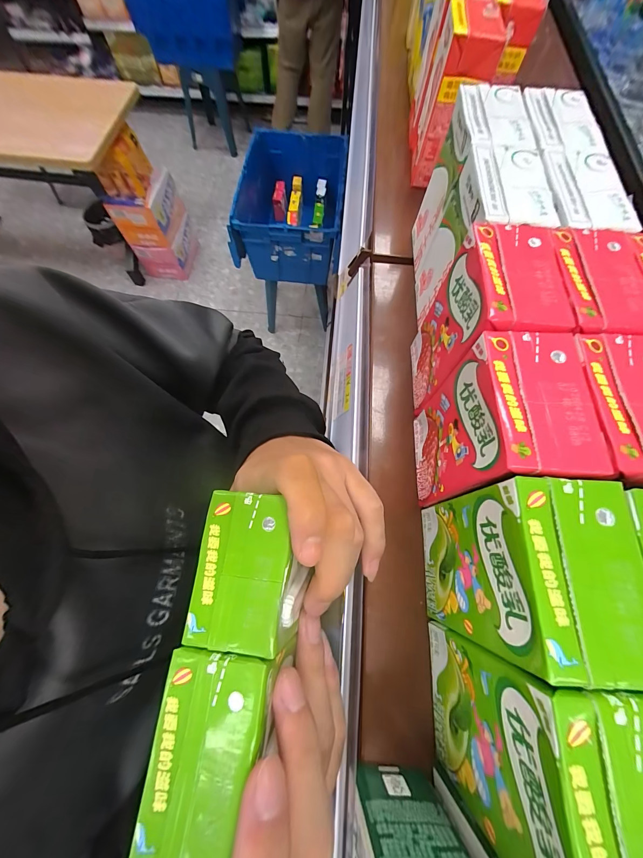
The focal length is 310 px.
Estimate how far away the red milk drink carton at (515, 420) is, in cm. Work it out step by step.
Opposite edges: (414, 459), (612, 460)
Actual size: about 10.7 cm
Size in the image = sqrt((612 - 414)^2 + (460 - 459)^2) = 198 px
Distance from the camera = focal length * actual size / size in the image = 310 * 10.7 / 198 = 16.8 cm
